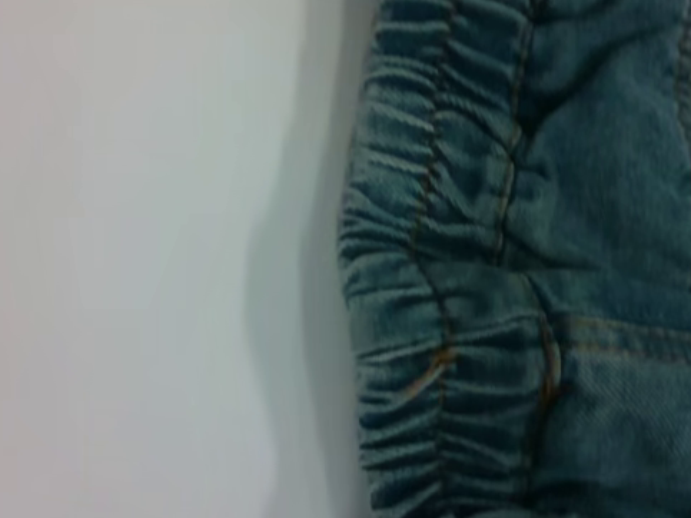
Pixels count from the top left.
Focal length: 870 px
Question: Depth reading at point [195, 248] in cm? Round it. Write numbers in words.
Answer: Eighteen centimetres.

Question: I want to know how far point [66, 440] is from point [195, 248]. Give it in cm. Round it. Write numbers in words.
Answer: Five centimetres.

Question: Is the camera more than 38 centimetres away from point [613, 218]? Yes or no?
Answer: No.

